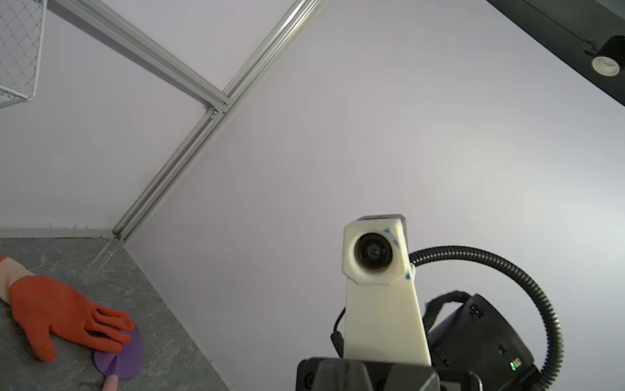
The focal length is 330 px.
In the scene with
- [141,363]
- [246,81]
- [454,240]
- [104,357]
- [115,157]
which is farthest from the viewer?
[246,81]

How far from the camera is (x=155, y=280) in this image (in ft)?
2.661

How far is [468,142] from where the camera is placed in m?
0.667

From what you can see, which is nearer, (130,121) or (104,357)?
(104,357)

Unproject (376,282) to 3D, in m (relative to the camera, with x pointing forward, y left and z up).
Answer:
(0.177, -0.036, -0.045)

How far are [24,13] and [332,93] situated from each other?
1.701 ft

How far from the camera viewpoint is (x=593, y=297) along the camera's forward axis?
577 mm

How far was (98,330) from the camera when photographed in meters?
0.543

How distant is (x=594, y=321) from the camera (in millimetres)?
573

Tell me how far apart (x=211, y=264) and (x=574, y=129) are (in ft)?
2.687

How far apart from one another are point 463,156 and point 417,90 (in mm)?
168

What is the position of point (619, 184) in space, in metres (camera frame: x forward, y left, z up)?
(0.585, -0.588, 0.020)

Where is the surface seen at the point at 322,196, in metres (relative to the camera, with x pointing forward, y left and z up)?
(0.736, -0.026, -0.002)

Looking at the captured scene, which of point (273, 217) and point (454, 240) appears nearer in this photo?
point (454, 240)

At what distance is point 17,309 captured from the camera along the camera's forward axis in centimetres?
49.5

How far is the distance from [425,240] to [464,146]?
203mm

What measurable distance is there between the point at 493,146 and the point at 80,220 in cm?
89.0

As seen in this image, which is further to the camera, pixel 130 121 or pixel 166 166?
pixel 166 166

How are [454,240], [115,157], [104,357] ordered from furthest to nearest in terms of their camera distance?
[115,157], [454,240], [104,357]

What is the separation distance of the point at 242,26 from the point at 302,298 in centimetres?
55.9

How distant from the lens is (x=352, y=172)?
2.379 feet

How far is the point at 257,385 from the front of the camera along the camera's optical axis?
2.343 ft

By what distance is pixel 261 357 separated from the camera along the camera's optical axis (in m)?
0.720
